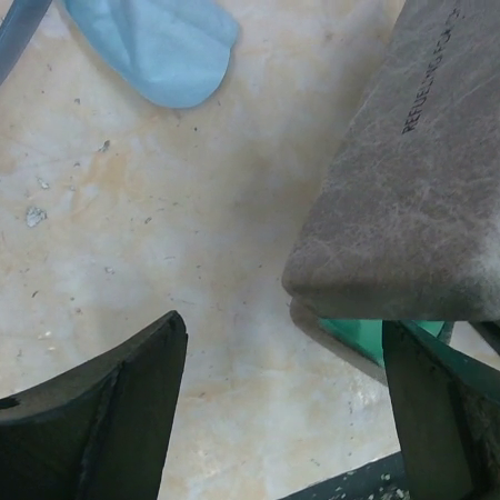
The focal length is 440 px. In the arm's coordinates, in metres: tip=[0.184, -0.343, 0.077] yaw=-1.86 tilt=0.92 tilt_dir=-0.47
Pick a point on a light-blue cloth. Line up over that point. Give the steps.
Light-blue cloth: at (168, 47)
Going straight down, the gripper lands at: (255, 310)
Offset right in the picture ~ -0.042 m
Offset up in the picture ~ 0.116 m
Picture right, in the arm's axes = (cos(yaw), sin(yaw)) = (cos(-1.86), sin(-1.86)) = (-0.285, -0.958)
Picture up, in the arm's axes = (-sin(yaw), cos(yaw)) = (0.958, -0.285)
Move = offset right * picture right + offset up * picture up = -0.042 * (-0.285, -0.958) + 0.116 * (0.958, -0.285) = (0.123, 0.007) m
New position = tip + move = (0.184, -0.343) + (0.123, 0.007) = (0.307, -0.336) m
Length of the move = sqrt(0.123**2 + 0.007**2) = 0.123 m
Lined up before the move (within 0.02 m)? 0.123 >= 0.02, so no
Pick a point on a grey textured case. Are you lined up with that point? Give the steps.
Grey textured case: at (422, 230)
Going straight down, the gripper lands at: (255, 310)
Offset right in the picture ~ 0.015 m
Offset up in the picture ~ 0.025 m
Picture right, in the arm's axes = (cos(yaw), sin(yaw)) = (cos(-1.86), sin(-1.86)) = (-0.285, -0.958)
Picture up, in the arm's axes = (-sin(yaw), cos(yaw)) = (0.958, -0.285)
Move = offset right * picture right + offset up * picture up = 0.015 * (-0.285, -0.958) + 0.025 * (0.958, -0.285) = (0.020, -0.021) m
New position = tip + move = (0.184, -0.343) + (0.020, -0.021) = (0.204, -0.364) m
Length of the move = sqrt(0.020**2 + (-0.021)**2) = 0.029 m
Lined up (within 0.02 m)? 0.029 >= 0.02, so no
